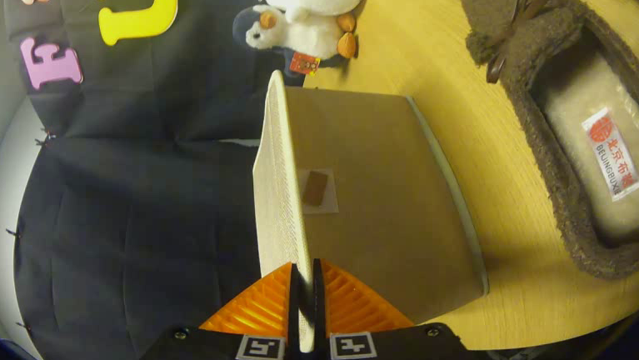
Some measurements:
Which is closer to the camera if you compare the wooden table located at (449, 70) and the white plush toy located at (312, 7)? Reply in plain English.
When the wooden table located at (449, 70) and the white plush toy located at (312, 7) are compared by distance to the camera, the closer is the wooden table.
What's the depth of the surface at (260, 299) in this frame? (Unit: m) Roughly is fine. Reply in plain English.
Measured from the camera, the surface at (260, 299) is 0.11 m away.
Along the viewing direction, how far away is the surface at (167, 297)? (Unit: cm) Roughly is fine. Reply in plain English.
Measured from the camera, the surface at (167, 297) is 69 cm away.
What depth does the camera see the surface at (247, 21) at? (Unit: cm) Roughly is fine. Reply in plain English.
The surface at (247, 21) sits 39 cm from the camera.
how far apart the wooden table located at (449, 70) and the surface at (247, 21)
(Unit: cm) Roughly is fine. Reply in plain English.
The distance of the wooden table located at (449, 70) from the surface at (247, 21) is about 35 cm.
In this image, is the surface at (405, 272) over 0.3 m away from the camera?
no
